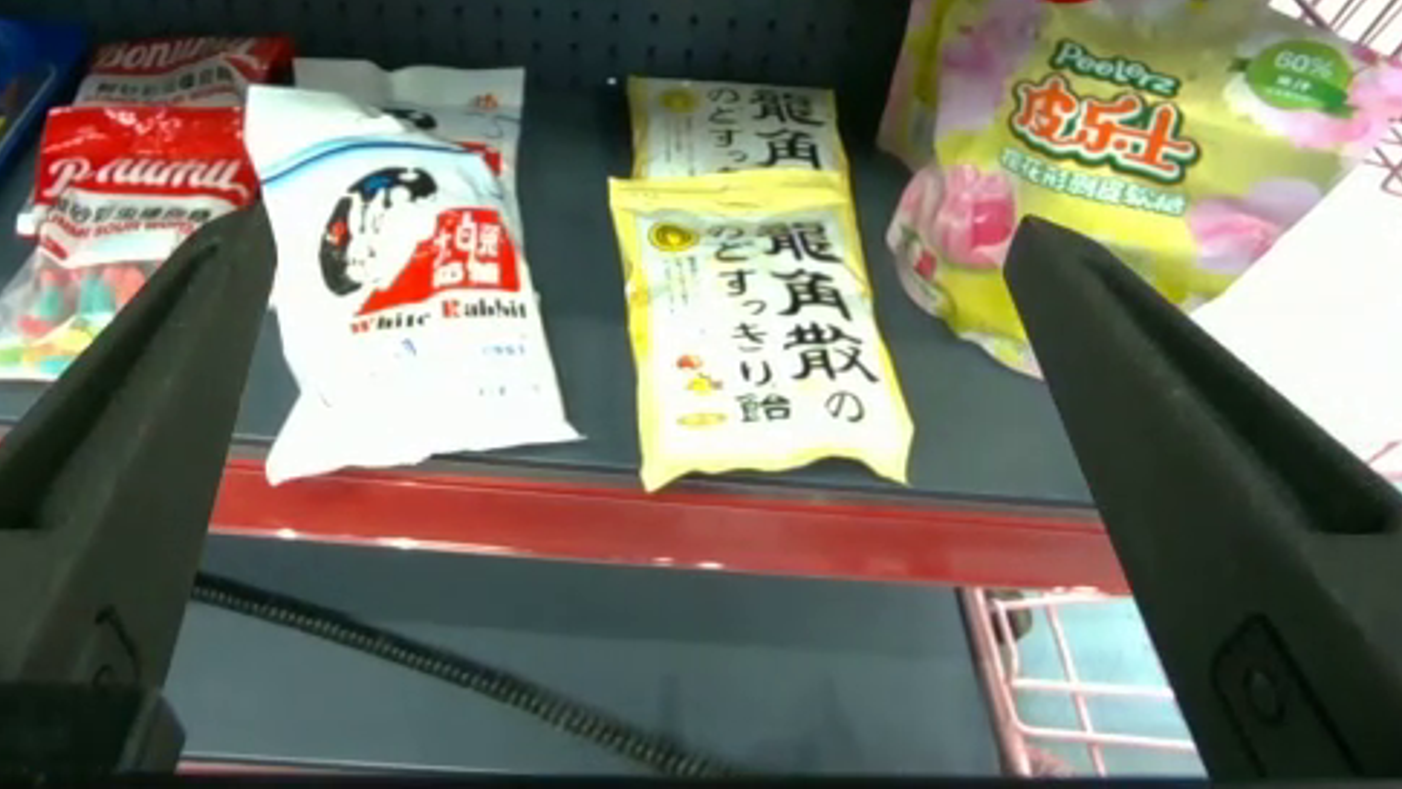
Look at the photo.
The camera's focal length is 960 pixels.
1. How wide should I open the fingers to get around the yellow bag seen at 767,382? I need it in centimetres.
approx. 12.1 centimetres
2. Could you estimate how far the yellow bag seen at 767,382 is from the camera? I need it in centimetres.
approx. 44.9 centimetres
